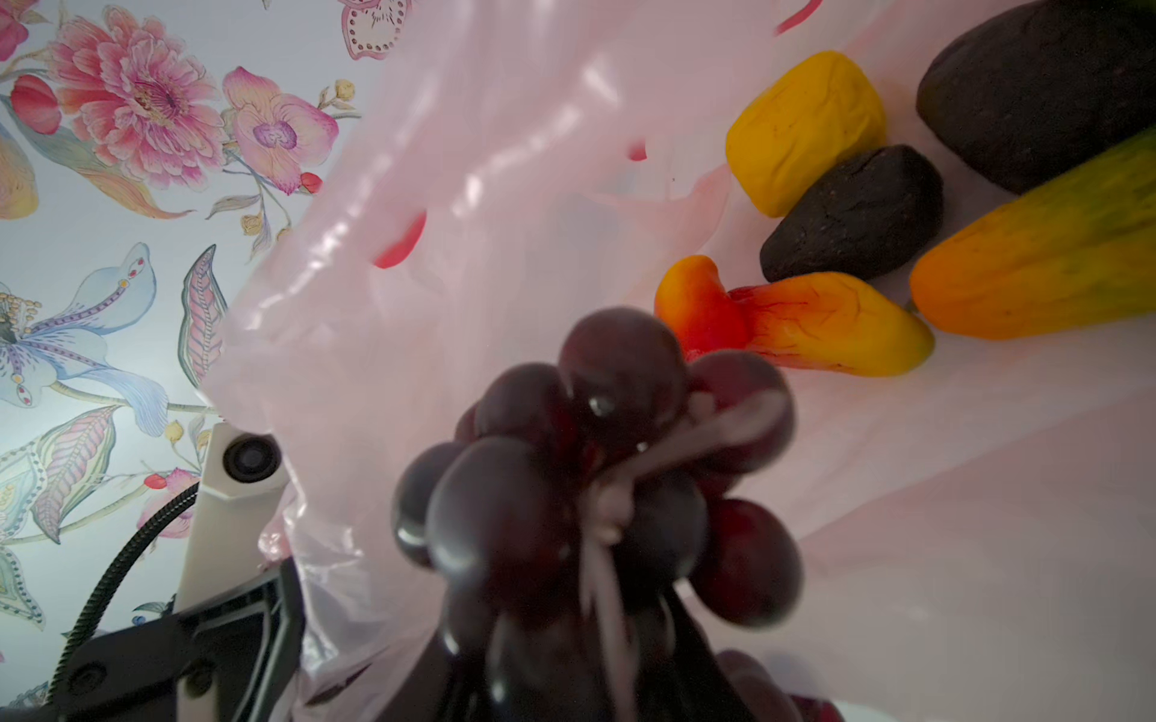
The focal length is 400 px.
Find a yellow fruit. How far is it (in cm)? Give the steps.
Location: (816, 118)
Edge pixels: (771, 86), (830, 169)
Apparent size = sqrt((830 - 771)**2 + (169 - 86)**2) = 102 px
Physical size ~ 5.6 cm
Distance from the camera = focal length * physical size / apparent size = 400 * 5.6 / 102 = 22.0 cm
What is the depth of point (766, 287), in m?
0.21
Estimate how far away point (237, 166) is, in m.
0.40
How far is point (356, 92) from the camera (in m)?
0.42
